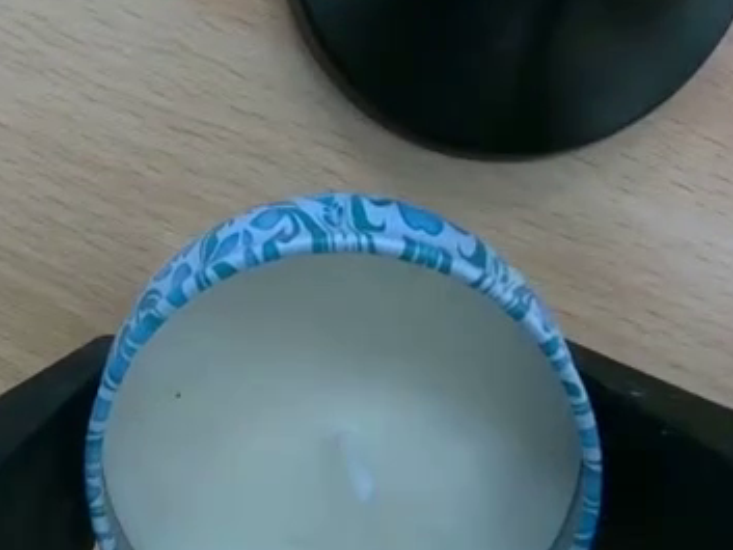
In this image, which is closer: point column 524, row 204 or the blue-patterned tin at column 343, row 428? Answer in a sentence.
The closer one is the blue-patterned tin at column 343, row 428.
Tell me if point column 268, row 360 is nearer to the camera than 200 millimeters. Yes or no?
Yes.
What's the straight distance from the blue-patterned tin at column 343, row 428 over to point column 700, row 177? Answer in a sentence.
It comes to 72 millimeters.
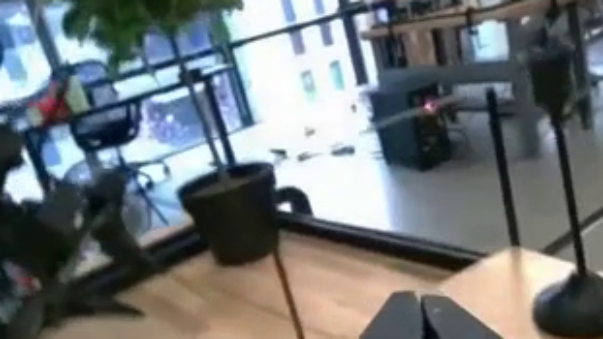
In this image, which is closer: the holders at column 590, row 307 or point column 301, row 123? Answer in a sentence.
The closer one is the holders at column 590, row 307.
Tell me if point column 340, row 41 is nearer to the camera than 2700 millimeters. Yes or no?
No.
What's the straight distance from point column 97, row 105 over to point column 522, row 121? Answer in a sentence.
It comes to 3189 millimeters.
